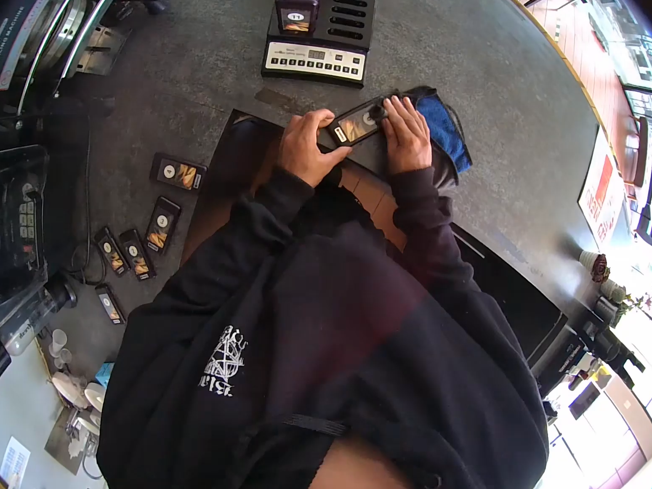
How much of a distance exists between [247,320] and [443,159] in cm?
35.4

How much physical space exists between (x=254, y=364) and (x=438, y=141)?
0.392 meters

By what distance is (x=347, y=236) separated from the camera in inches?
12.32

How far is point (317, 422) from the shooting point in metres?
0.119

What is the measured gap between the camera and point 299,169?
31.9 centimetres

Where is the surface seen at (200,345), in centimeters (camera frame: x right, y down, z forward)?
(-11.4, 9.1, 20.2)

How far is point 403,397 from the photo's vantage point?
0.516ft

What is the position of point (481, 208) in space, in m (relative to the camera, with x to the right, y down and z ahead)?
(0.295, -0.071, 0.424)

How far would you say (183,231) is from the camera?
383 millimetres

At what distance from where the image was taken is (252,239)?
0.325m

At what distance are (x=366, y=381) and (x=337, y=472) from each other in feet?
0.235

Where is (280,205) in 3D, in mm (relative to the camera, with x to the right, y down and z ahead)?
(-60, -52, 334)

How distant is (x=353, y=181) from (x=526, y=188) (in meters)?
0.851

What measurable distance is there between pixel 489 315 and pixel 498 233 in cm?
27.1

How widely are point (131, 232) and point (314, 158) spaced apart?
0.343 metres

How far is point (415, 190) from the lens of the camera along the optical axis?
1.080 ft

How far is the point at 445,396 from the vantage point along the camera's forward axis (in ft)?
0.509

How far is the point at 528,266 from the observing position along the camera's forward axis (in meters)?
0.491
